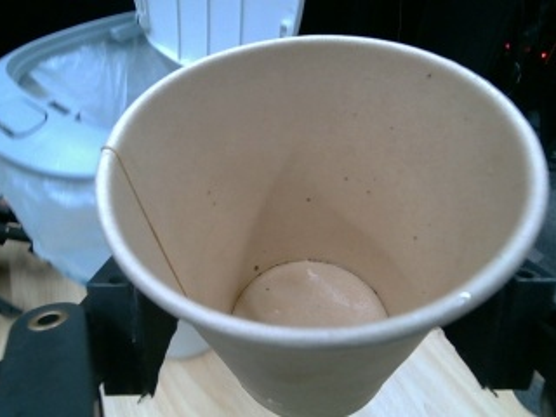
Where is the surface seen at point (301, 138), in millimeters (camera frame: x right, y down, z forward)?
(7, -20, 108)

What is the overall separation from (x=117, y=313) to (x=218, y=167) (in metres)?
0.046

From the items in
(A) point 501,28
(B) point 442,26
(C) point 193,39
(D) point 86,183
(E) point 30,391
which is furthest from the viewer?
(B) point 442,26

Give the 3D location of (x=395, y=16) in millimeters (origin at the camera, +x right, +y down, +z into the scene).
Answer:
(440, -721, 1420)

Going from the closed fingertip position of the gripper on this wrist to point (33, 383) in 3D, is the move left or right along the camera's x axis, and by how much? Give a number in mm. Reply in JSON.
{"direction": "left", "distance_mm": 40}

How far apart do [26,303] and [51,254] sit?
194mm

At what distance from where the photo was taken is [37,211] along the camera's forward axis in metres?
0.205

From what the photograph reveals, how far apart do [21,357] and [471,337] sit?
0.271ft

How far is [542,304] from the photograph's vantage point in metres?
0.070

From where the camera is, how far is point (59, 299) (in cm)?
40.0

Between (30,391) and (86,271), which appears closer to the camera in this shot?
(30,391)

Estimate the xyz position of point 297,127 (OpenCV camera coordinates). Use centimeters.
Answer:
(0.6, -2.2, 10.5)

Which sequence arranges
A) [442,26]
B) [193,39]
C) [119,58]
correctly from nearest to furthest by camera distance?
1. [193,39]
2. [119,58]
3. [442,26]

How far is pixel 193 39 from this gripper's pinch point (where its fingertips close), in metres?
0.242

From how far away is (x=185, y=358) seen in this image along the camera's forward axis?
1.178ft

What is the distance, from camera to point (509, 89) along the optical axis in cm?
173.2

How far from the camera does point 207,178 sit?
0.098 m

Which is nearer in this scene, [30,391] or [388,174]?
[30,391]

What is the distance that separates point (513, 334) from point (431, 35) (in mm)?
1639

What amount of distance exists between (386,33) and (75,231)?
60.30 inches

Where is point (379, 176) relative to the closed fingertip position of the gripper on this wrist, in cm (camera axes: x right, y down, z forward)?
(2.1, -1.7, -0.9)

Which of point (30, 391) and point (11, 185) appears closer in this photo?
point (30, 391)

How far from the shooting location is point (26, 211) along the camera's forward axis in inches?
8.81

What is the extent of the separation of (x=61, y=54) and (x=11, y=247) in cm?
27.9

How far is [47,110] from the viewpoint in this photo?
202 mm

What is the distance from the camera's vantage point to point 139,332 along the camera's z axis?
0.069 meters

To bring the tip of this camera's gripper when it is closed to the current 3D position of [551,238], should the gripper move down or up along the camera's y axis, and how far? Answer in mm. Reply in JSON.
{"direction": "down", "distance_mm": 100}
